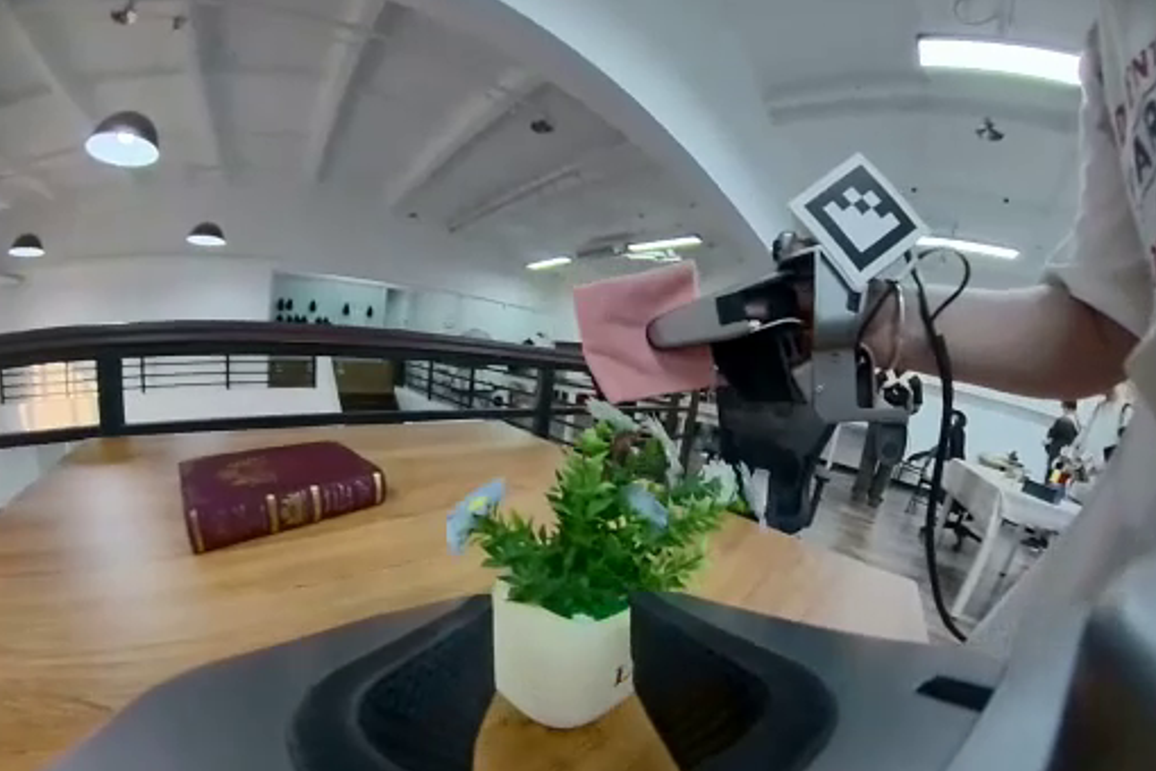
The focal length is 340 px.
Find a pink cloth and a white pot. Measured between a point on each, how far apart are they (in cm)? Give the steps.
Pink cloth: at (615, 309), depth ~ 25.5 cm
White pot: at (565, 672), depth ~ 14.7 cm
Offset in the image plane ~ 21.5 cm
Depth offset = 25.5 - 14.7 = 10.8 cm
Distance = sqrt(offset in the image plane**2 + depth offset**2) = sqrt(21.5**2 + 10.8**2) = 24.1 cm
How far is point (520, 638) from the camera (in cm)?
15.6
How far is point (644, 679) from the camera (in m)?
0.085
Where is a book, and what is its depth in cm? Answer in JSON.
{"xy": [293, 484], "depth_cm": 30.3}
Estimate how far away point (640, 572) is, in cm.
17.0
